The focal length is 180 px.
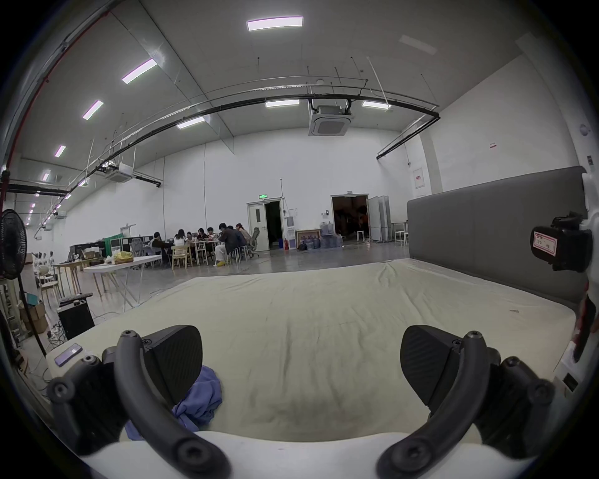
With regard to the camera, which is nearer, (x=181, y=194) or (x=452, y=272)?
(x=452, y=272)

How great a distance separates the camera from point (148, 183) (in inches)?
265.65

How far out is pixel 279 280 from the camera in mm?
1206

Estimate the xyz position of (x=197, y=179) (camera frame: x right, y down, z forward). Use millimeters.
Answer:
(-4638, -2740, 6902)

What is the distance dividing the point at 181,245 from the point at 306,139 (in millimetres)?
6422

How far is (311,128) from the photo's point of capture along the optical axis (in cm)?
388.6

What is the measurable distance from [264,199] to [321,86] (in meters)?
4.889

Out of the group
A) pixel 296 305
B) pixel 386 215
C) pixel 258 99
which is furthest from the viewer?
pixel 386 215

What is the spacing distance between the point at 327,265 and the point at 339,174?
471.6cm

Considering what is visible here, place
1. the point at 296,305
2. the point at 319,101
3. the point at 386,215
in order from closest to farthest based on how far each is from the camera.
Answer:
the point at 296,305, the point at 319,101, the point at 386,215

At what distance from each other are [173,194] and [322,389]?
30.429ft

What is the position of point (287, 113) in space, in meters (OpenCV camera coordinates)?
(-0.463, -4.897, 5.762)

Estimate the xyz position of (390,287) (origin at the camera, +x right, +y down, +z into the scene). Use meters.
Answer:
(0.474, 0.248, 0.834)

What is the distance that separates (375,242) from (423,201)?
603.0 centimetres

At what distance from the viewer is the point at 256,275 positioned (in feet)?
4.534

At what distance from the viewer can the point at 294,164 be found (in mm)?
7063

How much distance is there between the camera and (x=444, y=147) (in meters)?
5.230

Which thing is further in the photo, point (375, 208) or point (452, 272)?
point (375, 208)

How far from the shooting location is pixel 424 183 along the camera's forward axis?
20.899 feet

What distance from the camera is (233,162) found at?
6930 mm

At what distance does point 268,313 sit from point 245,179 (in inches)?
286.32

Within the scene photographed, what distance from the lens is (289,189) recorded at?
7146 millimetres

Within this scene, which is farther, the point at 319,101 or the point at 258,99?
the point at 319,101
